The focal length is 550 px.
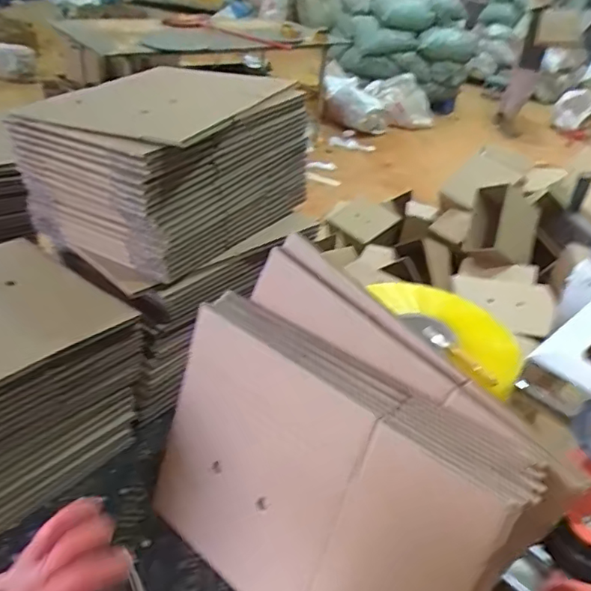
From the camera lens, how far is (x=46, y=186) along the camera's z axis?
96.2cm

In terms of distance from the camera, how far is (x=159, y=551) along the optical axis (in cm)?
75.1

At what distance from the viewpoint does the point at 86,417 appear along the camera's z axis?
812 mm

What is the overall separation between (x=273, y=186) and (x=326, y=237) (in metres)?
1.637

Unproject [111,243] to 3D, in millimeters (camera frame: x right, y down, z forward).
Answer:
(-309, -87, 926)

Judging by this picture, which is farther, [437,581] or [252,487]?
[252,487]

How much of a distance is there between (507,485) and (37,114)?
2.923ft

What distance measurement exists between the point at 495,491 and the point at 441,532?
0.071 metres

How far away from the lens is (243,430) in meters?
0.668

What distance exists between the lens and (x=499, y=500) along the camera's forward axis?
1.571 feet

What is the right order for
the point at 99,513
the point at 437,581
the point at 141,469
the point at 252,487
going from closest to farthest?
the point at 99,513, the point at 437,581, the point at 252,487, the point at 141,469

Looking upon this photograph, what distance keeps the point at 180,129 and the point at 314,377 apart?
2.045ft

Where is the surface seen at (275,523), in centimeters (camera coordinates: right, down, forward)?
(-2.4, 26.9, 65.5)

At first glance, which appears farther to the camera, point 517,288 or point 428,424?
point 517,288

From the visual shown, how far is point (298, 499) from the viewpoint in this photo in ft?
2.069

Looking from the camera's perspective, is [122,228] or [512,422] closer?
[512,422]

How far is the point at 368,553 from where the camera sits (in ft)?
1.884

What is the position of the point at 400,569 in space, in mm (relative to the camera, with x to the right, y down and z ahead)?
(104, 272, 551)

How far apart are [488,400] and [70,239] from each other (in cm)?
76.6

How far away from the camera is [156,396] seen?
36.15 inches

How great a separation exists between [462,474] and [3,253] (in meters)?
0.760

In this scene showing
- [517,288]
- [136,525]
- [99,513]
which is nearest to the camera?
[99,513]

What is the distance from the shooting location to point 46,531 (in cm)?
38.7
